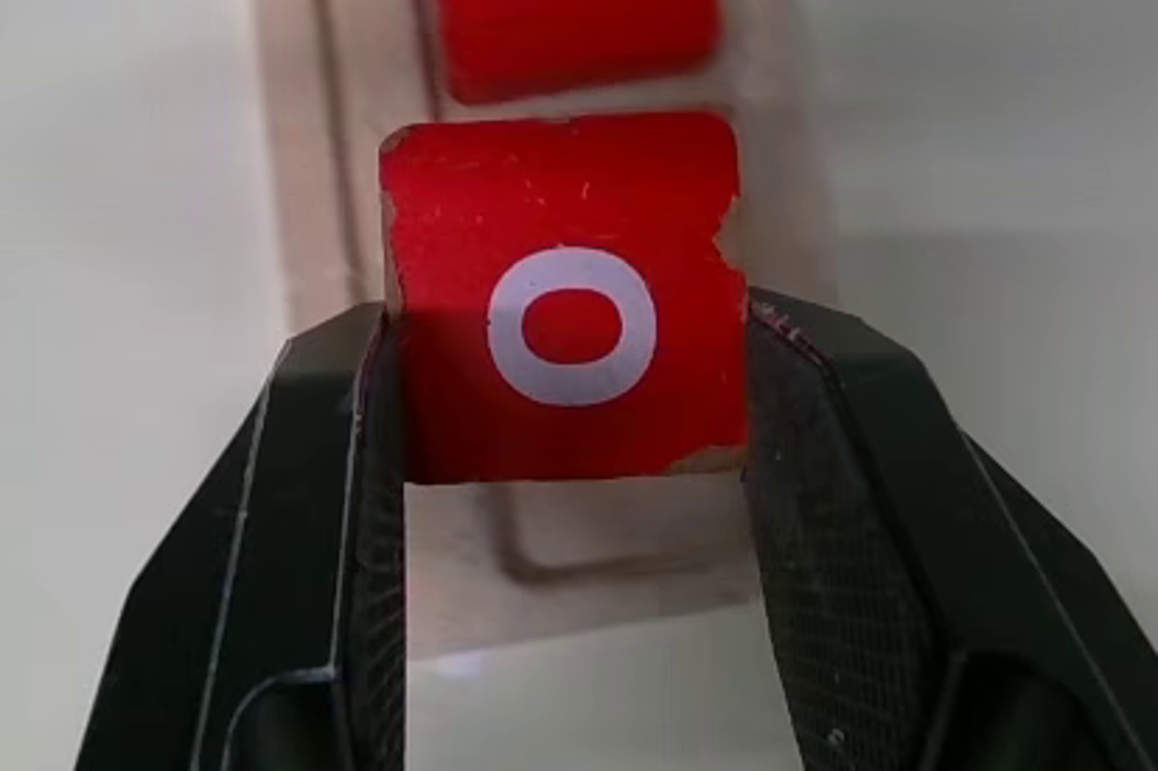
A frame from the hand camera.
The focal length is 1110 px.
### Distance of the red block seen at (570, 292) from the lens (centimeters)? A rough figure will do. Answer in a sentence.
The depth of the red block seen at (570, 292) is 10 cm.

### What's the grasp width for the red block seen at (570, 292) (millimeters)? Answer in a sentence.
Side to side, the width of the red block seen at (570, 292) is about 30 mm.

